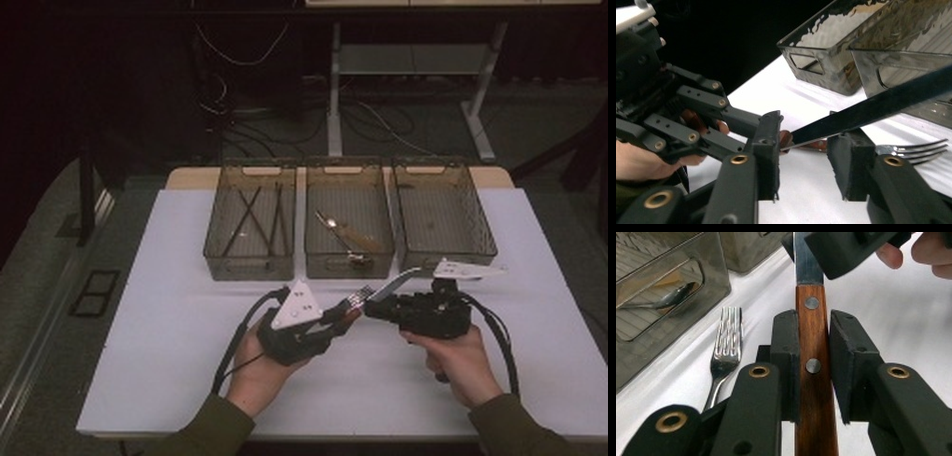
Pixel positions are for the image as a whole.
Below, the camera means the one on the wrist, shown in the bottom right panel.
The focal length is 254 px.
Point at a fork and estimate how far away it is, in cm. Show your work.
Pixel: (726, 345)
Opposite edges: (712, 356), (740, 362)
Span in the image = sqrt((740 - 712)^2 + (362 - 356)^2) = 29 px
True span: about 2.5 cm
Depth = focal length * true span / span in the image = 254 * 2.5 / 29 = 21.9 cm
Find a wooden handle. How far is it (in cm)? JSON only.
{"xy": [812, 351], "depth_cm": 9.2}
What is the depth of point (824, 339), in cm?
9.4
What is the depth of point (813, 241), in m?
0.109
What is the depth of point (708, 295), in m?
0.241
